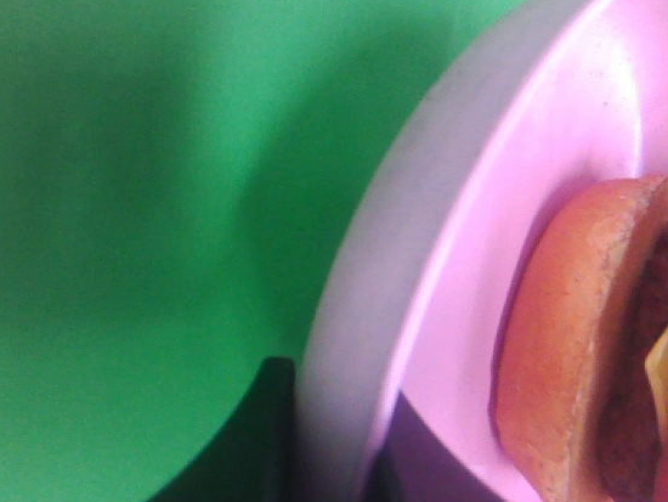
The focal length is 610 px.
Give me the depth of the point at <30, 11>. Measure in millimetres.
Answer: Roughly 114 millimetres.
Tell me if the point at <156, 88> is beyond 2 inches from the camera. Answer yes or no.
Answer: Yes.
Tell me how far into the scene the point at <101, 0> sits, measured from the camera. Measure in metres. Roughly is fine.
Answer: Roughly 0.12 metres.
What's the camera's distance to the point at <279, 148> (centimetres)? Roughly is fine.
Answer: Roughly 15 centimetres.
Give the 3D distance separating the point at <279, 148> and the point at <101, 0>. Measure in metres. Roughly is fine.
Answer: Roughly 0.05 metres.
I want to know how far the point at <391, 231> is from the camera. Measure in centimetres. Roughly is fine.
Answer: Roughly 9 centimetres.
